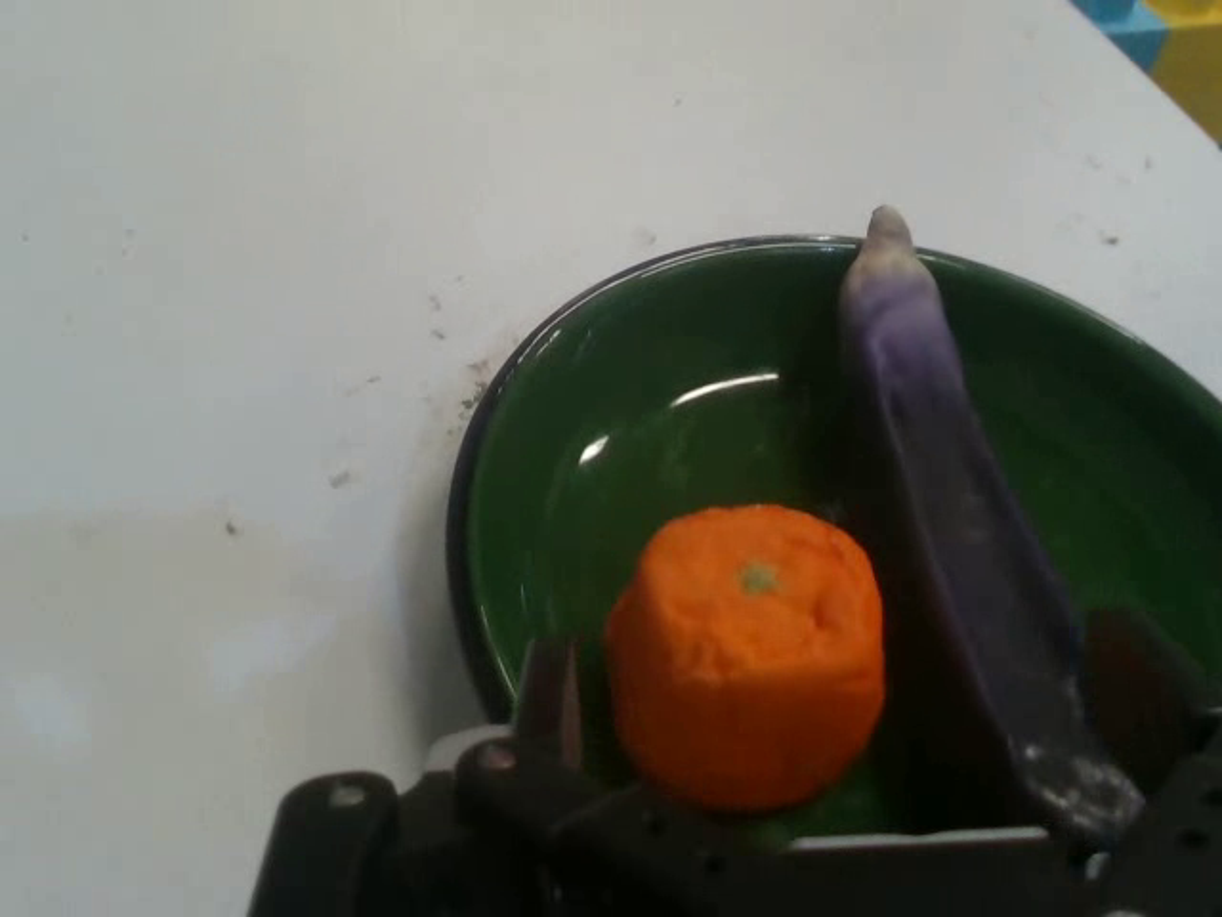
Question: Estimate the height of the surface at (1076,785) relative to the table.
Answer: Relative to the table, the height of the surface at (1076,785) is 3.9 centimetres.

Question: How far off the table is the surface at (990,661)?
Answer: Measured up from the table, the surface at (990,661) is at 3.7 centimetres.

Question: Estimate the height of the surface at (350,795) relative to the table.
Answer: The surface at (350,795) is 13.1 centimetres above the table.

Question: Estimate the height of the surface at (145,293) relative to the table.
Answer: The surface at (145,293) is 0.0 centimetres above the table.

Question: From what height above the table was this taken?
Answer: The lens's height over the table is 25.0 centimetres.

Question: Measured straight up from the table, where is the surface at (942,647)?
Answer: Relative to the table, the height of the surface at (942,647) is 3.2 centimetres.

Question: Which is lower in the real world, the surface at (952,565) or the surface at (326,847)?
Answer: The one that's lower is the surface at (952,565).

